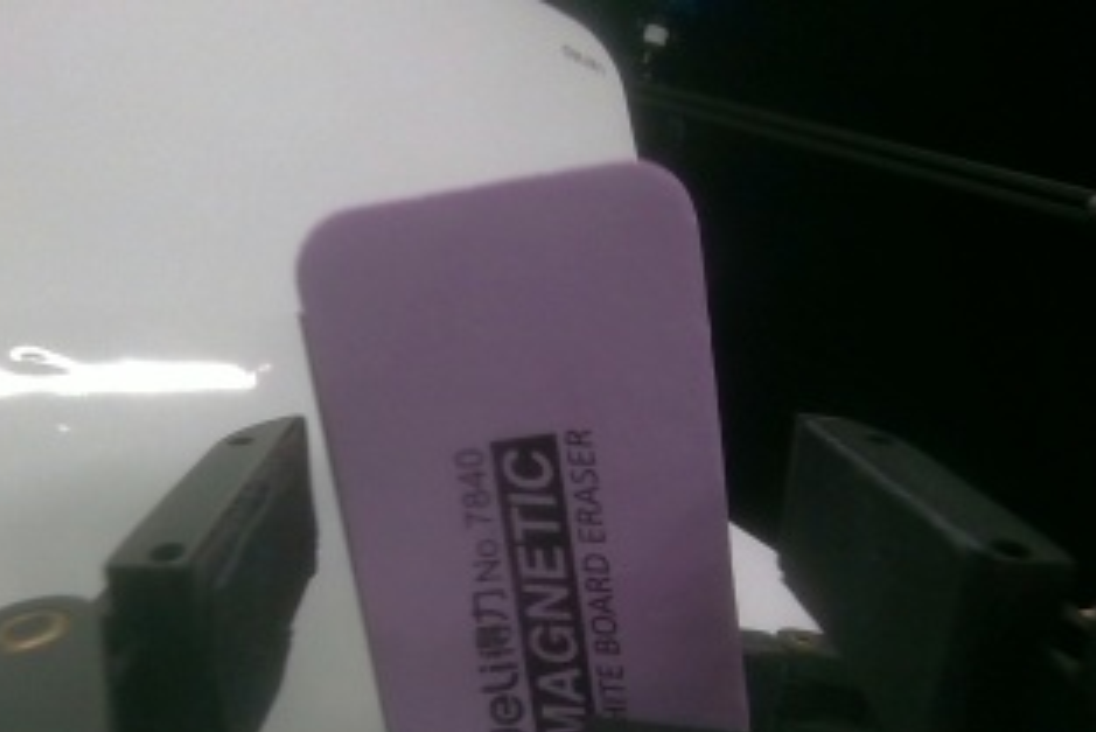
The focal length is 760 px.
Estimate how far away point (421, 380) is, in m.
0.096
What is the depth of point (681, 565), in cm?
10.3
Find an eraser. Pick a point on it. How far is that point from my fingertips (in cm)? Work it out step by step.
Where the fingertips would meet: pixel (541, 471), depth ≈ 11.4 cm
Eraser: pixel (505, 299), depth ≈ 9.5 cm
Ahead = object depth - fingertip depth = 9.5 - 11.4 = -1.9 cm
Right of the fingertips ≈ -0.6 cm
Down from the fingertips ≈ -2.3 cm
Distance = √(ahead² + right² + down²) = √((-1.9)² + (-0.6)² + (-2.3)²) = 3.0 cm
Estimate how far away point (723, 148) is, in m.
1.582
